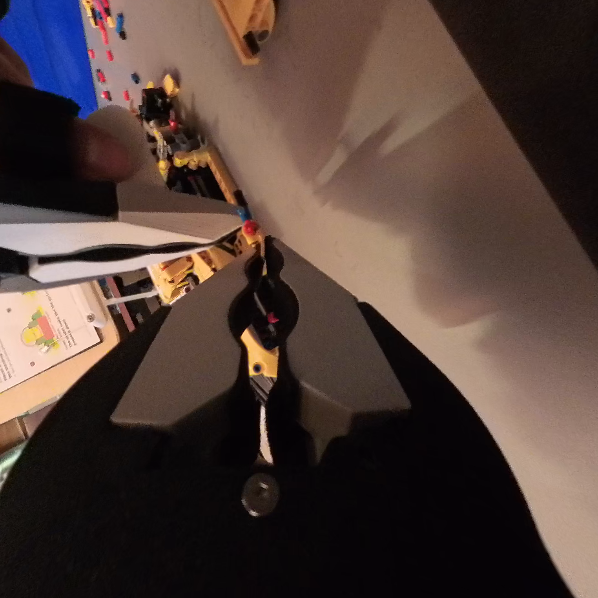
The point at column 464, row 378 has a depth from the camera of 137 mm.
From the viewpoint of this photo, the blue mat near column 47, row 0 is 310 mm away.
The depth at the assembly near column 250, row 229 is 120 mm.
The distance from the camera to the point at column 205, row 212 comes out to 128 mm.
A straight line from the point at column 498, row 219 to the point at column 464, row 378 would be 67 mm long.
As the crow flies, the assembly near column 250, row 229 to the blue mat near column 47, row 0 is 462 mm.
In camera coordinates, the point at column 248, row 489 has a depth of 53 mm.
